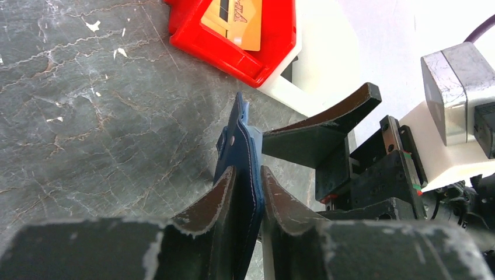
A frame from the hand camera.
* **depth at the tan credit card:** 285 mm.
* **fingertip-to-tan credit card lateral offset:** 18 mm to the left.
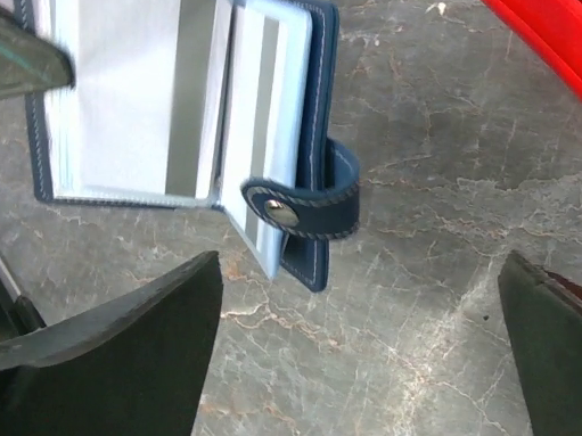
* **depth at the wallet at (298,203):** 145 mm.
* **fingertip-to-wallet at (298,203) lateral offset:** 18 mm to the left.
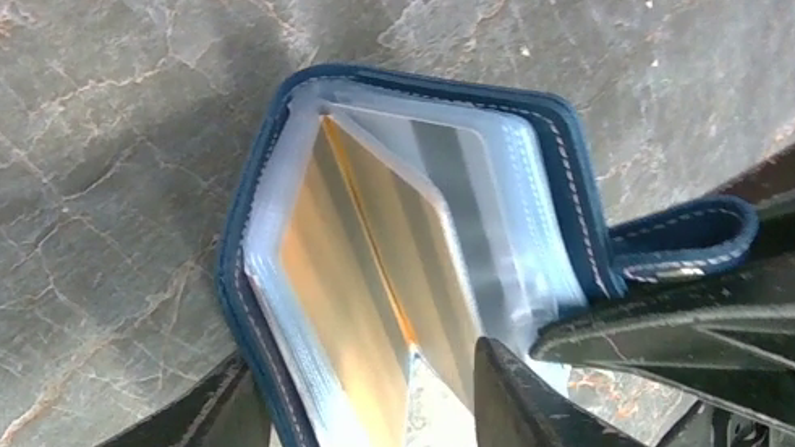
* **depth at the card holder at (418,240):** 157 mm.
* **fingertip-to-card holder lateral offset:** 11 mm to the right.
